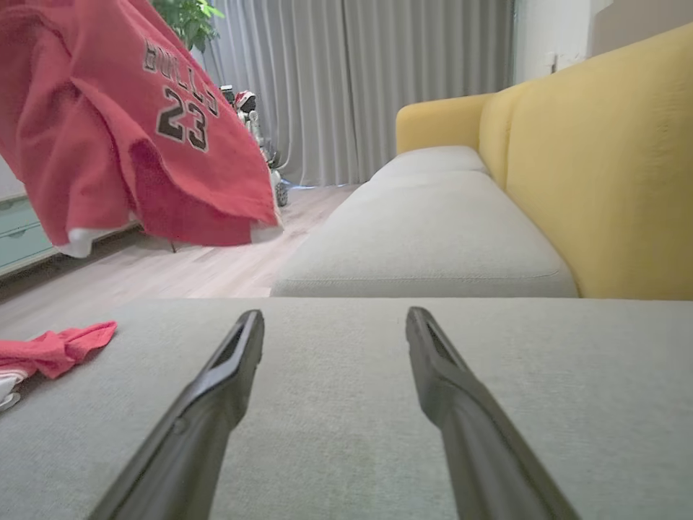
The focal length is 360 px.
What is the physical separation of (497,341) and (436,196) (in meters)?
0.726

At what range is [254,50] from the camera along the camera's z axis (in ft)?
11.438

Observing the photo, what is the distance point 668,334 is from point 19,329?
1979mm

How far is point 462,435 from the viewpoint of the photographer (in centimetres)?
7.2

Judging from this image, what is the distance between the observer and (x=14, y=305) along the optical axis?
1.637 m

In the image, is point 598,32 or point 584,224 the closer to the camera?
point 584,224

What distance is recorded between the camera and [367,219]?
905 millimetres

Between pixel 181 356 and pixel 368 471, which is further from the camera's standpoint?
pixel 181 356

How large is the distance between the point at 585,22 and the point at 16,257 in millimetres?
2840

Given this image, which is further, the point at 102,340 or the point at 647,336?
the point at 102,340

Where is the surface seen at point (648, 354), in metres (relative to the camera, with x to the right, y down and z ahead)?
(0.262, 0.082, 0.318)

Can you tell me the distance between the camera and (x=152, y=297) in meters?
1.537

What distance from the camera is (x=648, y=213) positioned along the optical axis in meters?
0.473

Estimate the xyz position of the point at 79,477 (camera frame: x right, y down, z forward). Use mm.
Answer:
(-203, 166, 257)

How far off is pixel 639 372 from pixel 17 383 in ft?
2.002

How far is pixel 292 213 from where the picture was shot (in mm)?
2768

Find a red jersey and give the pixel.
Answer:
(106, 123)

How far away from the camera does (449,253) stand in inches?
25.90
